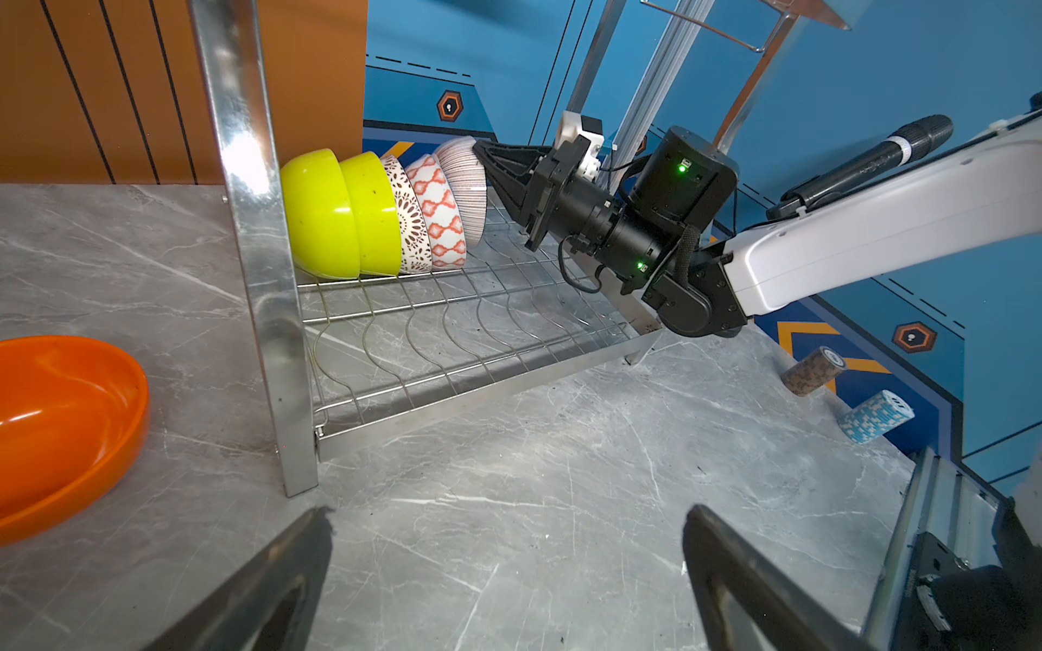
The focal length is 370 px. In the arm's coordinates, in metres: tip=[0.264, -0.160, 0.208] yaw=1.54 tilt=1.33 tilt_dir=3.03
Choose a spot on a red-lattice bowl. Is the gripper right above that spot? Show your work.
Red-lattice bowl: at (442, 214)
Spot straight below the gripper: below the image
Offset right in the image ≈ -0.043 m
Offset up in the image ≈ 0.287 m
Image right, in the arm's axes = (cos(yaw), sin(yaw)) = (cos(1.54), sin(1.54)) = (0.031, 1.000)
Image up, in the arm's axes = (-sin(yaw), cos(yaw)) = (-1.000, 0.031)
Move = offset right × image right + offset up × image up = -0.043 × (0.031, 1.000) + 0.287 × (-1.000, 0.031) = (-0.288, -0.034) m
New position = tip + move = (0.264, -0.160) + (-0.288, -0.034) = (-0.024, -0.194) m
Distance to move = √((-0.288)² + (-0.034)²) = 0.290 m
Lined up (within 0.02 m)? 0.290 ≥ 0.02, so no
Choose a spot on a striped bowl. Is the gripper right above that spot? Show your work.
Striped bowl: at (465, 180)
Spot straight below the gripper: below the image
Offset right in the image ≈ -0.029 m
Offset up in the image ≈ 0.325 m
Image right, in the arm's axes = (cos(yaw), sin(yaw)) = (cos(1.54), sin(1.54)) = (0.031, 1.000)
Image up, in the arm's axes = (-sin(yaw), cos(yaw)) = (-1.000, 0.031)
Move = offset right × image right + offset up × image up = -0.029 × (0.031, 1.000) + 0.325 × (-1.000, 0.031) = (-0.326, -0.019) m
New position = tip + move = (0.264, -0.160) + (-0.326, -0.019) = (-0.062, -0.179) m
Distance to move = √((-0.326)² + (-0.019)²) = 0.327 m
Lined up (within 0.02 m)? 0.327 ≥ 0.02, so no
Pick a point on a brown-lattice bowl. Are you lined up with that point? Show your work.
Brown-lattice bowl: at (412, 224)
Spot straight below the gripper: below the image
Offset right in the image ≈ -0.066 m
Offset up in the image ≈ 0.265 m
Image right, in the arm's axes = (cos(yaw), sin(yaw)) = (cos(1.54), sin(1.54)) = (0.031, 1.000)
Image up, in the arm's axes = (-sin(yaw), cos(yaw)) = (-1.000, 0.031)
Move = offset right × image right + offset up × image up = -0.066 × (0.031, 1.000) + 0.265 × (-1.000, 0.031) = (-0.267, -0.058) m
New position = tip + move = (0.264, -0.160) + (-0.267, -0.058) = (-0.003, -0.218) m
Distance to move = √((-0.267)² + (-0.058)²) = 0.273 m
Lined up (within 0.02 m)? 0.273 ≥ 0.02, so no
